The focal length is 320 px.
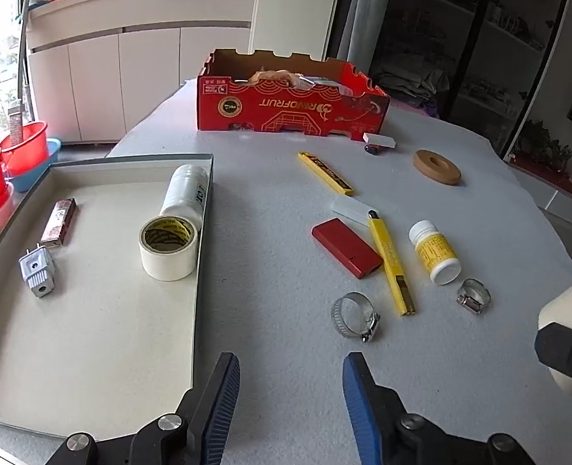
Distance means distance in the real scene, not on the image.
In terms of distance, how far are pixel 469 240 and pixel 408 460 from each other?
1.177 feet

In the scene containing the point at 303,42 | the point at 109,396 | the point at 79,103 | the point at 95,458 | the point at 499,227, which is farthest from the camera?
the point at 79,103

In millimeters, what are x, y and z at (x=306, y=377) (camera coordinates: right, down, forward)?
(14, 99, 202)

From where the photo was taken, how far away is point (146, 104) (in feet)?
4.121

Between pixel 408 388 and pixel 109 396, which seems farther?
pixel 408 388

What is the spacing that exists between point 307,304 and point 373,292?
0.063 metres

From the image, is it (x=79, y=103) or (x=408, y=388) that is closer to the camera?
(x=408, y=388)

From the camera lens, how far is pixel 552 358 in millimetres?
92

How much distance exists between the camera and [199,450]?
61 millimetres

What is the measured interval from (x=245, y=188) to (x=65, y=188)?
223 mm

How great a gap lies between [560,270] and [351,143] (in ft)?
1.296

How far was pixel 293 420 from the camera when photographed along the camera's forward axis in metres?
0.177

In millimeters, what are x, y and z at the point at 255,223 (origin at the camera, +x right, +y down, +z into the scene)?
(-30, -9, 314)

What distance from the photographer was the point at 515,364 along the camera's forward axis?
0.225 meters

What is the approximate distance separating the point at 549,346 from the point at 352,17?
1097mm

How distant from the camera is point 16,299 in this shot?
19.8 cm

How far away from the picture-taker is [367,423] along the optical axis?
0.072 m

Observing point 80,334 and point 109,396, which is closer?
point 109,396

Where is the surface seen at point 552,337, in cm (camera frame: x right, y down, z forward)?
(11.3, 3.8, 9.3)

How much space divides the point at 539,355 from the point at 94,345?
0.881 feet

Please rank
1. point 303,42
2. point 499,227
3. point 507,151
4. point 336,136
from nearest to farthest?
point 499,227
point 336,136
point 303,42
point 507,151

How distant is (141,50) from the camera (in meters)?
1.080

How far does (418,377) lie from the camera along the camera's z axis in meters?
0.210
